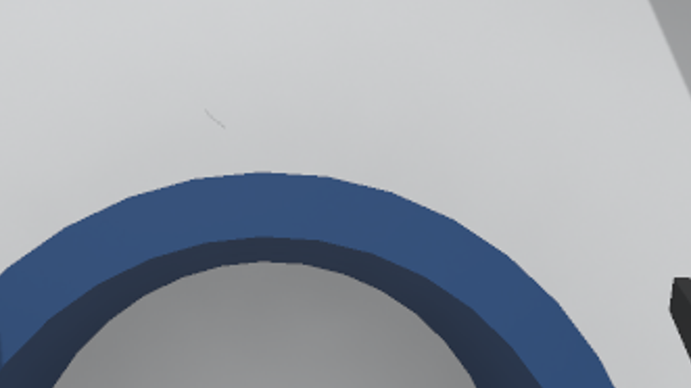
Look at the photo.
[request] Tell me the distance from the viewpoint to the surface at [132, 111].
[A] 32.4 cm
[B] 17.9 cm
[C] 106.2 cm
[D] 58.7 cm
[reply] B
[request] Estimate depth: the surface at [380, 151].
[A] 18.1 cm
[B] 8.6 cm
[reply] A
[request] Estimate the distance between the camera and the surface at [401, 74].
[A] 18.3 cm
[B] 12.6 cm
[C] 8.6 cm
[D] 26.6 cm
[reply] A
[request] Does the surface at [408, 92] lie beyond 41 cm of the camera?
[A] Yes
[B] No
[reply] B
[request] Give me the direct distance from the surface at [13, 71] to the surface at [380, 151].
[A] 6.1 cm
[B] 3.5 cm
[reply] A
[request] Please tell me the depth of the surface at [13, 71] as seen from the camera.
[A] 10.8 cm
[B] 17.8 cm
[reply] B
[request] Could you tell me how far apart the surface at [272, 163] and the surface at [389, 309] really are?
[A] 1.6 cm
[B] 3.0 cm
[C] 0.9 cm
[reply] B
[request] Tell me the distance from the viewpoint to the surface at [272, 163].
[A] 18.0 cm
[B] 32.7 cm
[reply] A
